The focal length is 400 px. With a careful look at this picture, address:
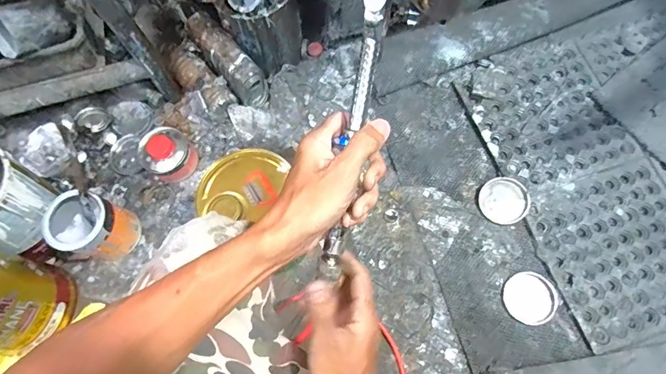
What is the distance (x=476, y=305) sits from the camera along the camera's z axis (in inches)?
30.02

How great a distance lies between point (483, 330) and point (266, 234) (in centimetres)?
60.1

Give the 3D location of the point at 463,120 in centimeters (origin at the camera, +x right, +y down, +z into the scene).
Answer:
(29.5, -14.9, 89.6)

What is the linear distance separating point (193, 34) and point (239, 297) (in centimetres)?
68.9

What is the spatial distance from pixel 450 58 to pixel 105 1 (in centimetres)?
69.2

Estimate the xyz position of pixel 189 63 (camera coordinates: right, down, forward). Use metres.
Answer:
(-0.310, -0.267, 0.859)

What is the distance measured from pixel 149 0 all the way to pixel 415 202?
688 mm

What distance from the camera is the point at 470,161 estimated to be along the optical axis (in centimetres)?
86.3

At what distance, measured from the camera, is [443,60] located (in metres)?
0.909

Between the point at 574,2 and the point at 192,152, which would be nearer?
the point at 192,152

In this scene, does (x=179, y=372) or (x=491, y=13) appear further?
(x=491, y=13)

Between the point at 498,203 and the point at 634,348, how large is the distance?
0.343 metres

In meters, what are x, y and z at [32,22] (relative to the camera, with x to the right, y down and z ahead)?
(-0.508, -0.278, 0.672)

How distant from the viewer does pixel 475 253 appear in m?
0.796

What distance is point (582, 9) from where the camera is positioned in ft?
3.188

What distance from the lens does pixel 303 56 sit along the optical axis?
3.091 ft

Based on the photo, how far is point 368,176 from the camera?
0.339 m

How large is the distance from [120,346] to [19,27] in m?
0.648

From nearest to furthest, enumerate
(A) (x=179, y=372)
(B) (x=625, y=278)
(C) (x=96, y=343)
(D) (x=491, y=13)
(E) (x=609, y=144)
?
1. (C) (x=96, y=343)
2. (A) (x=179, y=372)
3. (B) (x=625, y=278)
4. (E) (x=609, y=144)
5. (D) (x=491, y=13)

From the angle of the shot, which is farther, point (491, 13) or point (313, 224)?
point (491, 13)

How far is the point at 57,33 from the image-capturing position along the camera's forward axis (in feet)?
2.339

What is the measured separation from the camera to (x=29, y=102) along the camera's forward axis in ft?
2.623

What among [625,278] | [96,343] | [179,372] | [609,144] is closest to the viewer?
[96,343]
